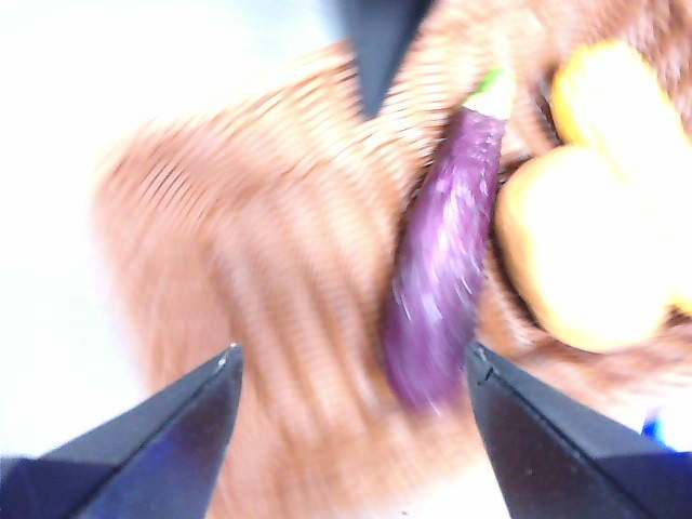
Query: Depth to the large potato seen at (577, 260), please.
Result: Approx. 20.1 centimeters.
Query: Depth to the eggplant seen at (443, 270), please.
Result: Approx. 20.8 centimeters.
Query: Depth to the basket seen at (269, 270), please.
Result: Approx. 23.2 centimeters.
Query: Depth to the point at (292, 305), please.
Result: Approx. 23.0 centimeters.
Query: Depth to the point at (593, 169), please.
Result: Approx. 21.3 centimeters.
